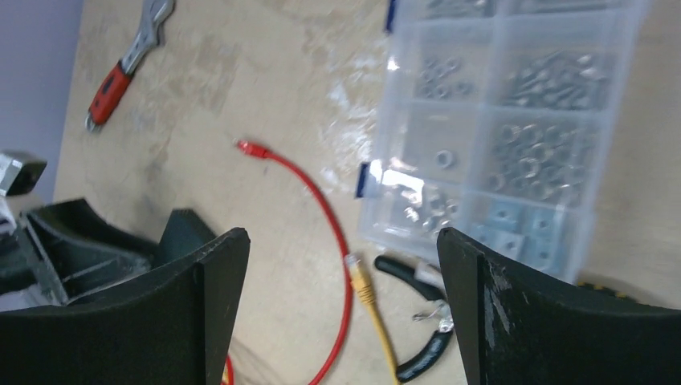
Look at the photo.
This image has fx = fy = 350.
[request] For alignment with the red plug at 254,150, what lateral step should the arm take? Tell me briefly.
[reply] Close to 3.6 in left.
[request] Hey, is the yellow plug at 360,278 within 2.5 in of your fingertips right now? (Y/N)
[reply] N
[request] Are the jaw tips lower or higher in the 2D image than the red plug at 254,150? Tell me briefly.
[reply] In the 2D image, the jaw tips appear lower than the red plug at 254,150.
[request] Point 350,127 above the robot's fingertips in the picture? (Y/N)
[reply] Y.
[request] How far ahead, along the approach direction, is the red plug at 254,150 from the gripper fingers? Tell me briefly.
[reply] Looks like 7.6 in.
